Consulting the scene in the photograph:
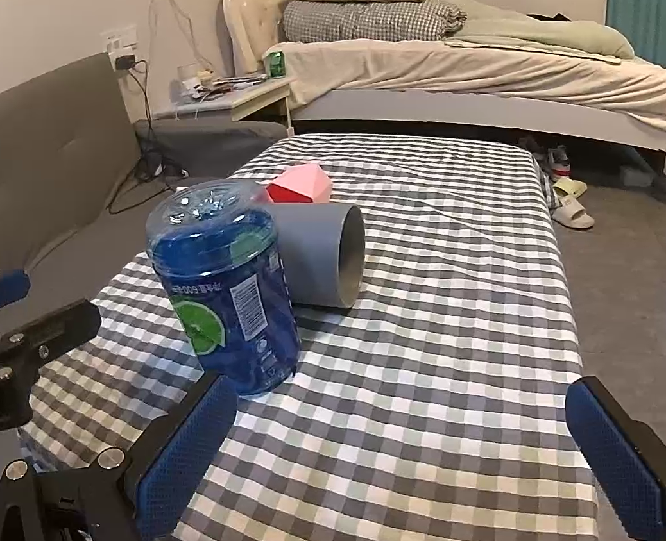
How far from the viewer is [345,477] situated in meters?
0.172

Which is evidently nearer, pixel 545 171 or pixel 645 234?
pixel 645 234

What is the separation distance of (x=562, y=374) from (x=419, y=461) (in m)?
0.101

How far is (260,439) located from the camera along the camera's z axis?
7.66 inches

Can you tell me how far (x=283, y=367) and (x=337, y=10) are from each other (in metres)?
1.856

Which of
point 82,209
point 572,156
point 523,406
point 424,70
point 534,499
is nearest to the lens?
point 534,499

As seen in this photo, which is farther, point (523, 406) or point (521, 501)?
point (523, 406)

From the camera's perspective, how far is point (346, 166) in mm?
474

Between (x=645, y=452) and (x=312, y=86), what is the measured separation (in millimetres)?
1767

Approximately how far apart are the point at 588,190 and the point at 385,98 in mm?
959

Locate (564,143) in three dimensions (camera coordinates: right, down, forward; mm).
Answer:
(1091, -615, 1586)

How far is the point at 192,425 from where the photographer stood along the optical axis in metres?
0.085

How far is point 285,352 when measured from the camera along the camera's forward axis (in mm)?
217

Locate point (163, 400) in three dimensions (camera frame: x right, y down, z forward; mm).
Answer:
(-108, 79, 221)

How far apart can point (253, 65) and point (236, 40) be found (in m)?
0.150

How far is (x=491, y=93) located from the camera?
136.0 cm

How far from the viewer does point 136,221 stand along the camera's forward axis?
0.901 metres

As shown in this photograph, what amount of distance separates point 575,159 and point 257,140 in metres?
1.497

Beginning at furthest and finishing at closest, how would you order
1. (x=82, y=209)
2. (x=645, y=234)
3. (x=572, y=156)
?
(x=572, y=156)
(x=645, y=234)
(x=82, y=209)

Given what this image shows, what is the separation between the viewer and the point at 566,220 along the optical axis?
47.42 inches

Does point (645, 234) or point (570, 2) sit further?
point (570, 2)

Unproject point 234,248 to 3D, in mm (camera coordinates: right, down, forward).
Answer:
(-44, -10, 173)

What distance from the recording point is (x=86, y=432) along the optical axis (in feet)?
0.657
